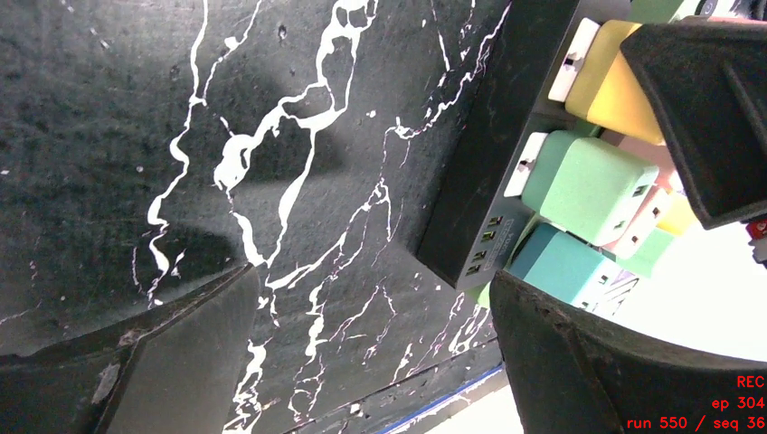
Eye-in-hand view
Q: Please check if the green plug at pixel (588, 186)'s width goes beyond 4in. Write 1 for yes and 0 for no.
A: 0
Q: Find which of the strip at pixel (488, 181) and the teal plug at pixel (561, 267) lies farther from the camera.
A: the teal plug
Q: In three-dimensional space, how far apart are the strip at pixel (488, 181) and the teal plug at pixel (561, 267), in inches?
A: 3.3in
